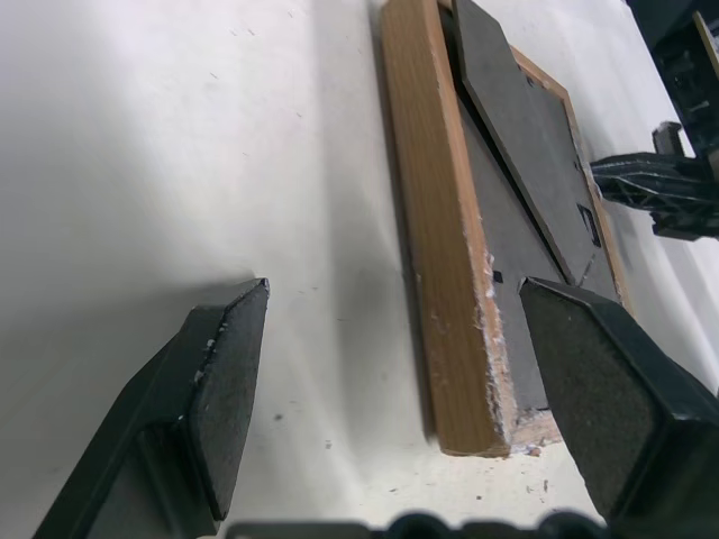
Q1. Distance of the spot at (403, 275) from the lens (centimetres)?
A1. From where the picture was taken, the spot at (403, 275) is about 14.3 centimetres away.

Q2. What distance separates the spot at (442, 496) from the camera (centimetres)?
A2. In camera coordinates, the spot at (442, 496) has a depth of 12.7 centimetres.

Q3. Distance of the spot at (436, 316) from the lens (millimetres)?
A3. The distance from the camera to the spot at (436, 316) is 130 millimetres.

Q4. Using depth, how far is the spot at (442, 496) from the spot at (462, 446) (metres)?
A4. The spot at (442, 496) and the spot at (462, 446) are 0.021 metres apart.

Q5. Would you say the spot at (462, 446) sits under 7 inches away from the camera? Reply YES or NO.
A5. YES

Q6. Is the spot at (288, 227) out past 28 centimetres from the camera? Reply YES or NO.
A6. NO

